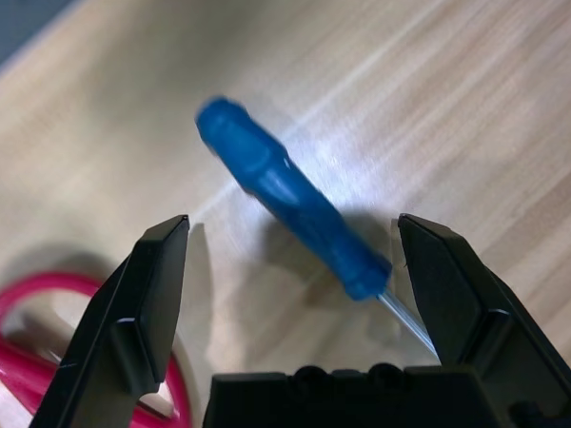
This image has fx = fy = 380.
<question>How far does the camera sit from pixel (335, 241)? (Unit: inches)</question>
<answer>5.5 in.</answer>
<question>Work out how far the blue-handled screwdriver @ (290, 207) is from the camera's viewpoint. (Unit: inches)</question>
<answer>5.5 in.</answer>
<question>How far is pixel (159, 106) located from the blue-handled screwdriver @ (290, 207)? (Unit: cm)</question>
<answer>7.0 cm.</answer>
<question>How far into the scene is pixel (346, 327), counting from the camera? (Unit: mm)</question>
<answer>153 mm.</answer>
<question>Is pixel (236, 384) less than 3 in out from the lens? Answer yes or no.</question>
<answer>Yes.</answer>
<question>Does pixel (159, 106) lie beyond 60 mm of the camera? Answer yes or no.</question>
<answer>Yes.</answer>
